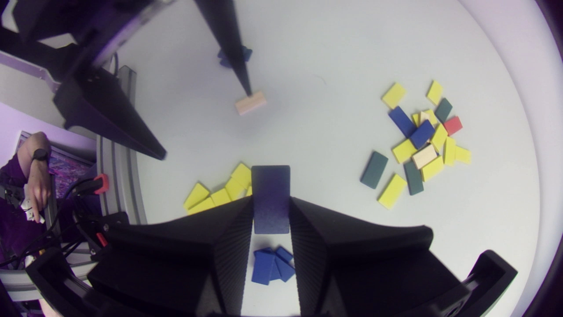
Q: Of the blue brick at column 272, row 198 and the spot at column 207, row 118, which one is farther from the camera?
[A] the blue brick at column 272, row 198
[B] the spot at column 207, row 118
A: B
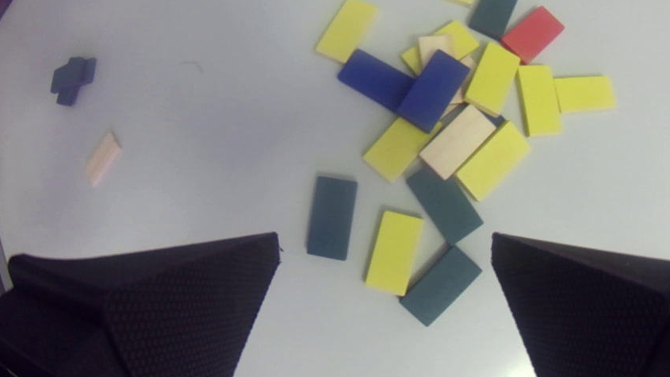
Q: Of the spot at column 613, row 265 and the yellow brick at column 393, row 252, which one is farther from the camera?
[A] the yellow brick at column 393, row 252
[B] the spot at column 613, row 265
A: A
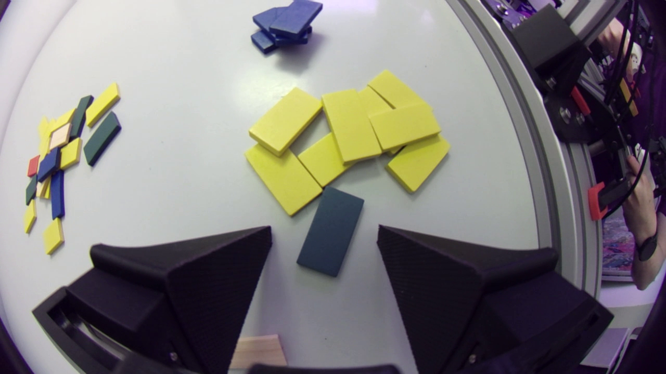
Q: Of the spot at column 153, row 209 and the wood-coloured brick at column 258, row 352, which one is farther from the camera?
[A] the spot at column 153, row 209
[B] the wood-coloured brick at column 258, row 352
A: A
